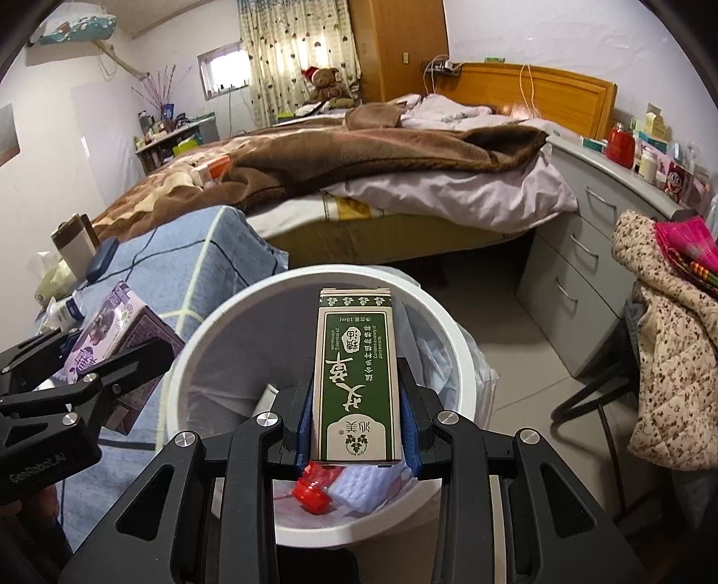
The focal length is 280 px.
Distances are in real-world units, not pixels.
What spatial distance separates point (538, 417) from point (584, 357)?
0.211 meters

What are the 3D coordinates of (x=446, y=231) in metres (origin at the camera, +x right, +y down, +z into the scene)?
(0.233, -0.166, 0.648)

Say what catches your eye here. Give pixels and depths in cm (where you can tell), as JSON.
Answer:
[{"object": "pale cylinder", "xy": [267, 398]}, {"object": "white padded sheet", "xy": [373, 483], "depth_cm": 15.0}, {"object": "red cap", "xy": [310, 492], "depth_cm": 17.3}, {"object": "blue checked cloth", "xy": [189, 279], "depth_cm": 30.0}]

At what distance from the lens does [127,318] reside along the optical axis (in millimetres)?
98

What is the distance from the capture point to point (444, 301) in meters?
0.882

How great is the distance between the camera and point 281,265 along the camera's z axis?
0.575 m

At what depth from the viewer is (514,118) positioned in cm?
79.7

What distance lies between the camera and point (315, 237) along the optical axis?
0.631 meters

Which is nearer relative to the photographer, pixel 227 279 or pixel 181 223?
pixel 227 279

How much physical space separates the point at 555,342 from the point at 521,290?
0.721 ft

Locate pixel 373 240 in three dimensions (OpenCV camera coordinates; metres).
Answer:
(0.050, -0.140, 0.655)

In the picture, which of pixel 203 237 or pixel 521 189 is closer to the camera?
pixel 203 237

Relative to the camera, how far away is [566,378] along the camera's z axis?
0.609 meters

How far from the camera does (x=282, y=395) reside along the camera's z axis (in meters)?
0.089

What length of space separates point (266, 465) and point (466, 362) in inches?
5.96

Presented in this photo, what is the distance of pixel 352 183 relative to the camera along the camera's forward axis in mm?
606

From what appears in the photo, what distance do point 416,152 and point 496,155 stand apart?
22.7 centimetres

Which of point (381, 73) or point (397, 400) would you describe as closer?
point (397, 400)
